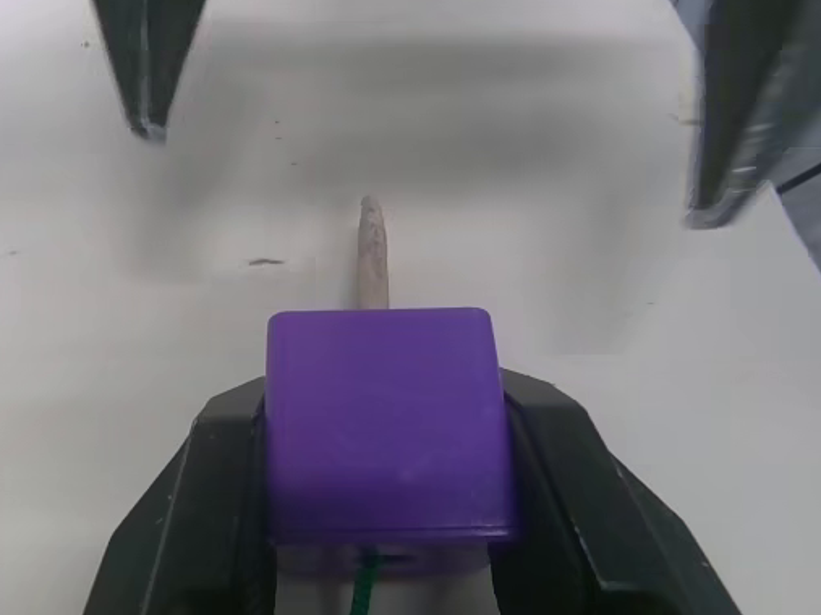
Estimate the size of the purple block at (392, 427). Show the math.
Physical size ≈ 2.8 cm
Edge pixels: (268, 431), (506, 424)
Size in the image = √((506 − 268)² + (431 − 424)²) = 238 px
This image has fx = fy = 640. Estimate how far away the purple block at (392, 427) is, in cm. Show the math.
Depth = focal length × physical size ÷ size in the image = 640 × 2.8 ÷ 238 = 7.5 cm
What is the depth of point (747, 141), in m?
0.07
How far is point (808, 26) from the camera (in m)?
0.07
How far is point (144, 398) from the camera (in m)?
0.10
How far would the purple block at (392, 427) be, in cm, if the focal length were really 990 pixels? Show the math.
Depth = focal length × physical size ÷ size in the image = 990 × 2.8 ÷ 238 = 11.6 cm
